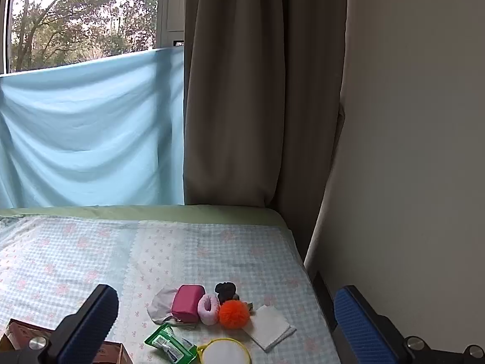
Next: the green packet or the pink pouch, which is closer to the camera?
green packet

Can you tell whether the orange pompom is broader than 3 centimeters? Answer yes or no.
yes

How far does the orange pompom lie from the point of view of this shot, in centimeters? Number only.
56.4

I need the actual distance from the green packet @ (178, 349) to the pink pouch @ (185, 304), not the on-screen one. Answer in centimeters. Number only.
12.3

